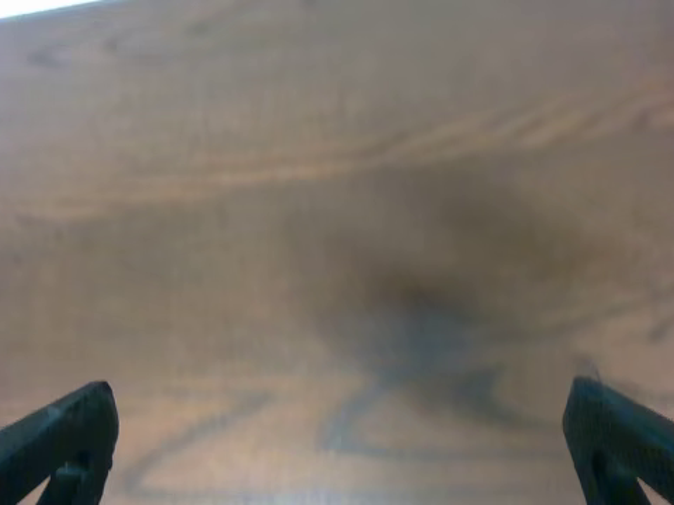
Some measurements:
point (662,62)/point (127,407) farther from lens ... point (662,62)
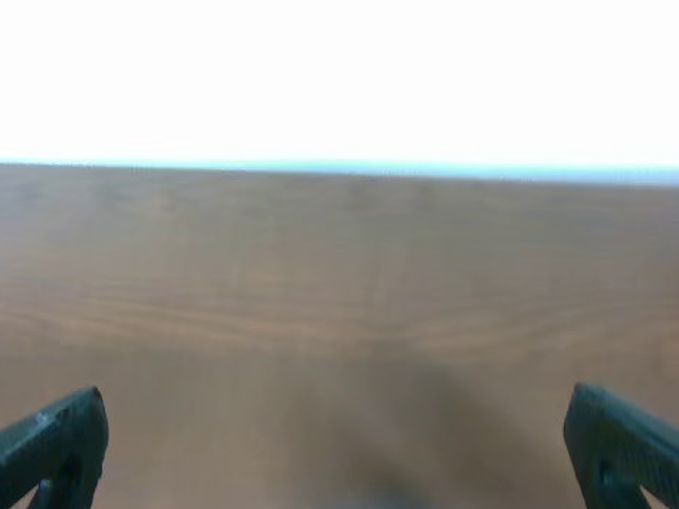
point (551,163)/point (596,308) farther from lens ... point (551,163)
